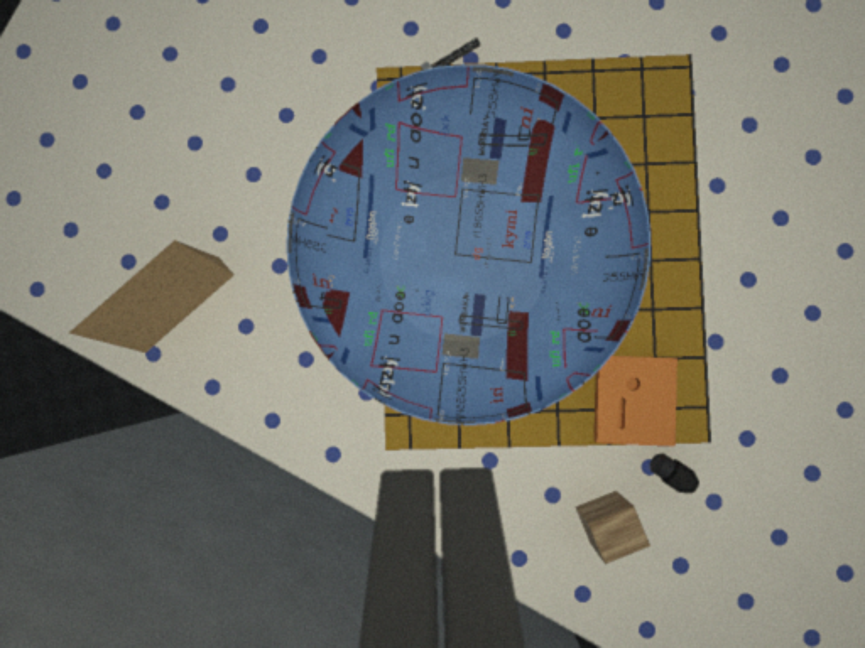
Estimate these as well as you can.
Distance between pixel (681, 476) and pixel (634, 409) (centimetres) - 5.9cm
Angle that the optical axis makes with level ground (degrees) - 87°
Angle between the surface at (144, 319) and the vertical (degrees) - 16°
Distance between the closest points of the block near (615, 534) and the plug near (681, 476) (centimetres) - 3.0cm
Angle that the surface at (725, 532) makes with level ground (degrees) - 0°
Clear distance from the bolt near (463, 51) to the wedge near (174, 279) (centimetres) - 22.6cm
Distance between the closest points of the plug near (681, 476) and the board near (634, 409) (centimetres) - 0.5cm
